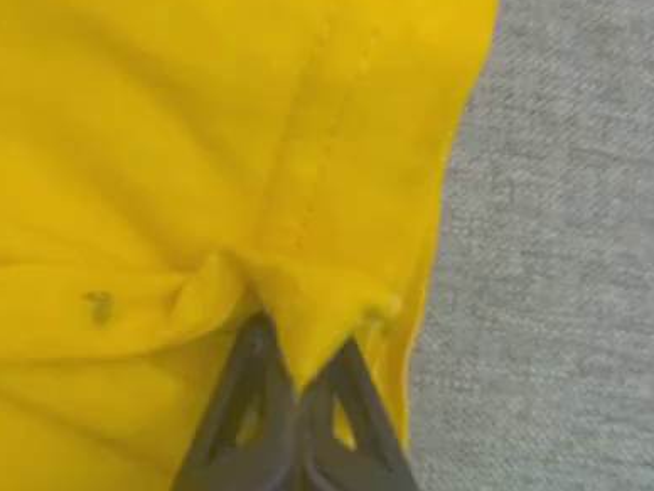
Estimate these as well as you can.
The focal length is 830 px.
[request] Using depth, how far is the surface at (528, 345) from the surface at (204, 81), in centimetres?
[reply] 5.1 centimetres
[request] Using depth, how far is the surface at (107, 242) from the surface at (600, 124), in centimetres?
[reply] 6.4 centimetres
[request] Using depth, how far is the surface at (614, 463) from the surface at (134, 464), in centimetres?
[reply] 5.9 centimetres
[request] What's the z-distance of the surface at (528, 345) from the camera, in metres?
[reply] 0.105 metres
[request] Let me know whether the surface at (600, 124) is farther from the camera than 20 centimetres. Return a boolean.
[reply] False
